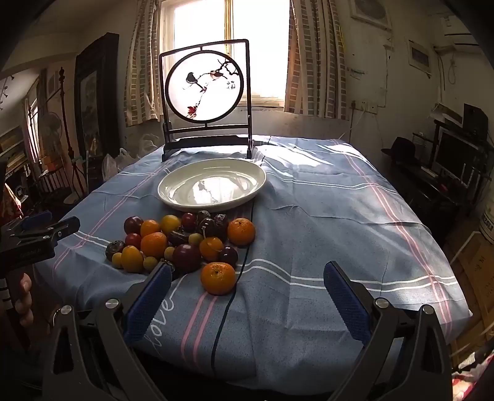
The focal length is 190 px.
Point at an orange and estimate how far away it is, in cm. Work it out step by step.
Location: (218, 279)
Edges: (200, 278), (236, 278)
Size in the image = 236 - 200 = 36 px
True size: about 4.3 cm
Distance = focal length * true size / size in the image = 190 * 4.3 / 36 = 22.7 cm
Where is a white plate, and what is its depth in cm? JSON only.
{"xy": [213, 184], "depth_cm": 46.5}
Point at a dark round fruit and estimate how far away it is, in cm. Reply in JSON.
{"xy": [186, 256], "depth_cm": 23.9}
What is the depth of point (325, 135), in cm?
123.8
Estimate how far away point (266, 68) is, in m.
1.094
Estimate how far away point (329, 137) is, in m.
1.238
